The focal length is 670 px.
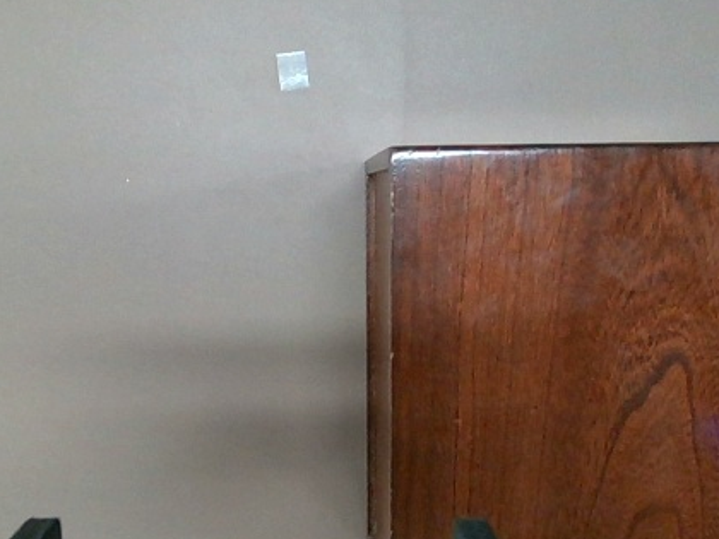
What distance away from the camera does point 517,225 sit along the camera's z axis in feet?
1.19

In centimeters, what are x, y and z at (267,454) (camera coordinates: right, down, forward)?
(-8.2, 16.5, 58.3)

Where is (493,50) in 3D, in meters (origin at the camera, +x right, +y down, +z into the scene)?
(0.108, -0.179, 0.556)

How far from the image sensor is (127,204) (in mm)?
549

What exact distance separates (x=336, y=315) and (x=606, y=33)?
1.051 feet

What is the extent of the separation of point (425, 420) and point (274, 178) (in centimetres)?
26.5

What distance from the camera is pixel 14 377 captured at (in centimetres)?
55.9

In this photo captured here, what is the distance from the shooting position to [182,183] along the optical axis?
1.805 ft

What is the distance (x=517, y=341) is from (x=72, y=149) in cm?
39.4

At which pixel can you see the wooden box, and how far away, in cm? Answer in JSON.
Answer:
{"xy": [612, 382], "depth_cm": 37.9}

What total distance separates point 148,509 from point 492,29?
0.51m

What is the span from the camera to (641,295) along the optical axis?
0.37 meters

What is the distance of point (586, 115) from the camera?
567 millimetres

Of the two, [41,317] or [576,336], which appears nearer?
[576,336]

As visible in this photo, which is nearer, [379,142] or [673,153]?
[673,153]

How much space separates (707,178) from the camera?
0.37 metres

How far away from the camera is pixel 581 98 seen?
56.5 cm
